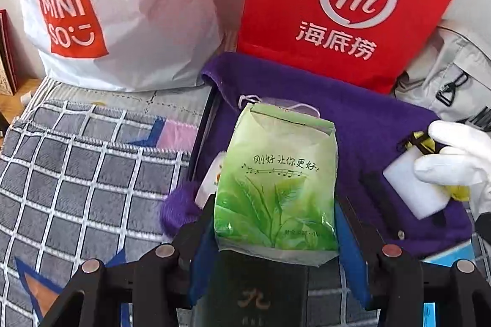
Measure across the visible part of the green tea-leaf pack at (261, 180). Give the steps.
True span ≈ 5.3 cm
Endpoints: (219, 175), (334, 189)
Span in the image = √((334 - 219)² + (189 - 175)²) = 116 px
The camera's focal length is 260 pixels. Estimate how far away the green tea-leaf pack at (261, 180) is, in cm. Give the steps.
Distance = focal length × true span / span in the image = 260 × 5.3 / 116 = 11.9 cm
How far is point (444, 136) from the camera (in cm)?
15.8
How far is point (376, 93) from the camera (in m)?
0.34
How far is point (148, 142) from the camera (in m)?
0.25
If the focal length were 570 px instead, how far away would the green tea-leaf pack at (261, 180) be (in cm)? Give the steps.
Distance = focal length × true span / span in the image = 570 × 5.3 / 116 = 26.0 cm
